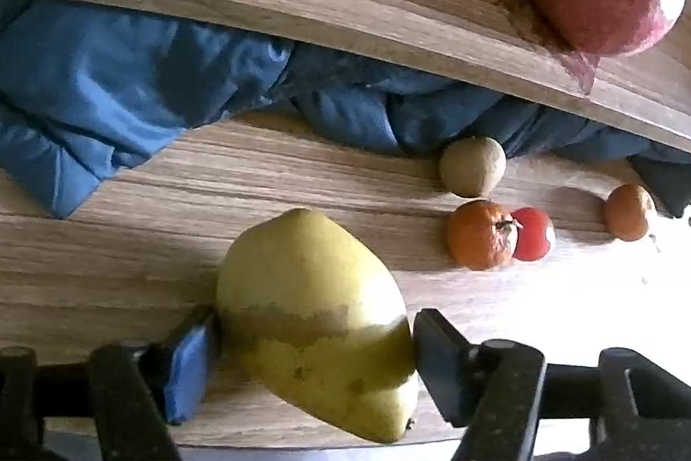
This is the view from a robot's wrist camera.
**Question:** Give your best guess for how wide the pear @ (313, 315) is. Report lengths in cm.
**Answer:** 4.4 cm

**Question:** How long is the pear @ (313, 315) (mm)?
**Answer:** 63 mm

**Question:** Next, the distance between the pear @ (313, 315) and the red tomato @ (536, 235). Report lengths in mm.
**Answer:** 141 mm

